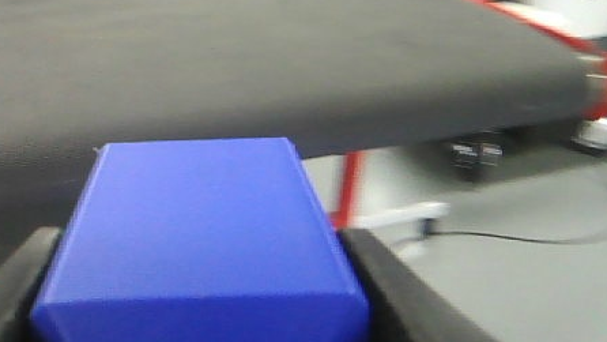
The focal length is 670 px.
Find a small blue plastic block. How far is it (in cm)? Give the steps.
Location: (199, 315)
Endpoints: (37, 300), (365, 300)
Apparent span = 365 - 37 = 328 px
Real span ~ 4.4 cm
Distance from the camera = focal length * real span / apparent span = 670 * 4.4 / 328 = 9.0 cm
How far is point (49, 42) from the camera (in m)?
0.959
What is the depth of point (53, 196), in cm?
72.2
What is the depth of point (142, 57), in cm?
91.5
